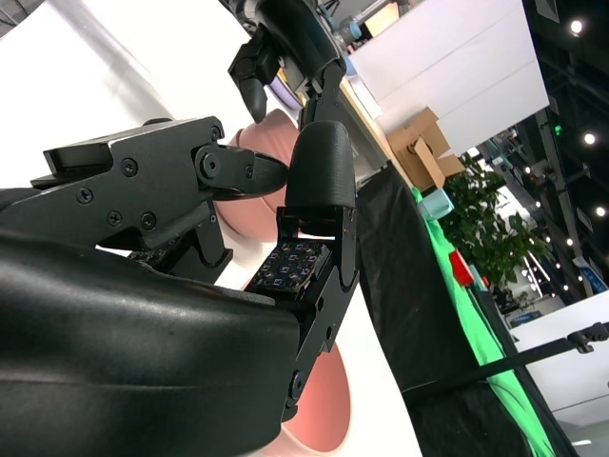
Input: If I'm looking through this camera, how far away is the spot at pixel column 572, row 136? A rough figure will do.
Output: Roughly 4.3 metres
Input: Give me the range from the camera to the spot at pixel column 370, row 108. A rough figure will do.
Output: Roughly 2.1 metres
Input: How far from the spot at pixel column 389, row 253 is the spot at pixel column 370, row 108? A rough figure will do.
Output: Roughly 1.3 metres
